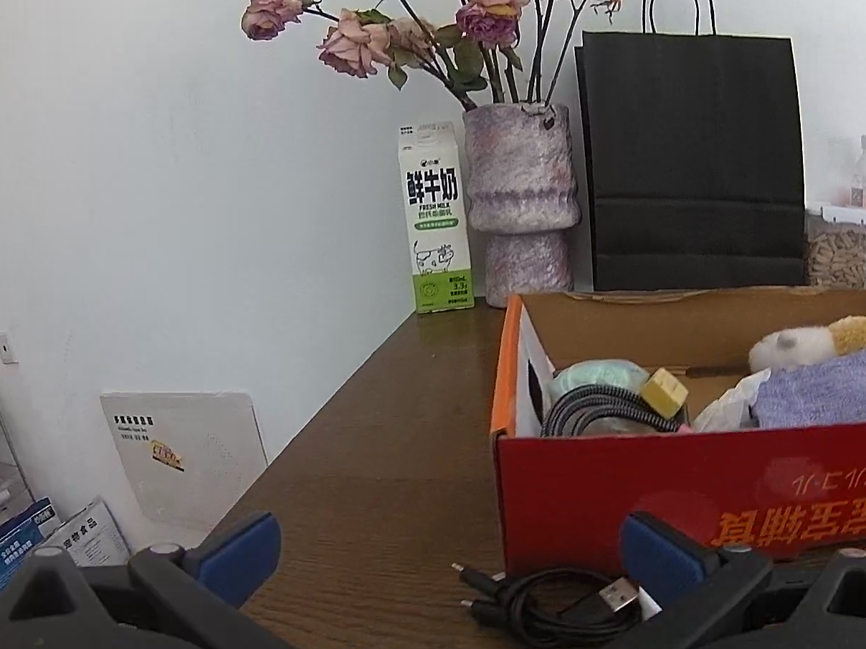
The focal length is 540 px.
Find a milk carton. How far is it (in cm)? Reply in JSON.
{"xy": [435, 220], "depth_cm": 61.8}
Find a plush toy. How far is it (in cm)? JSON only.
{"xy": [829, 339], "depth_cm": 30.8}
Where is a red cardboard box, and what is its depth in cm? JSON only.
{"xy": [815, 471], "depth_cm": 17.3}
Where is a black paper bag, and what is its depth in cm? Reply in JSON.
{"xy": [693, 156], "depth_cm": 51.4}
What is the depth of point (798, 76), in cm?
51.5
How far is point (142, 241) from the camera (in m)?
0.82
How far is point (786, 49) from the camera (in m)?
0.42
